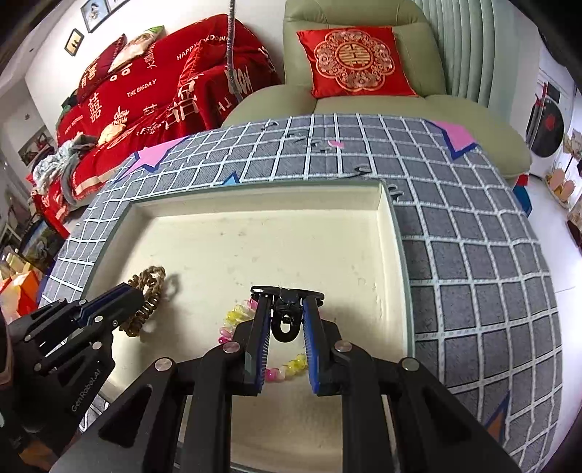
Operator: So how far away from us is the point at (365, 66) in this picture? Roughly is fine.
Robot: Roughly 58 cm.
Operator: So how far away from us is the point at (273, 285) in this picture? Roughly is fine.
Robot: Roughly 17 cm.
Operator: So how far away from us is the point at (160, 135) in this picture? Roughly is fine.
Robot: Roughly 77 cm.
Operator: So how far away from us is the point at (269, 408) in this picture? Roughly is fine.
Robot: Roughly 12 cm.
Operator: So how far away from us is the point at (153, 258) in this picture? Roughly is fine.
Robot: Roughly 21 cm.
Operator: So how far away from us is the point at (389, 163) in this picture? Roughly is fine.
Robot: Roughly 23 cm.
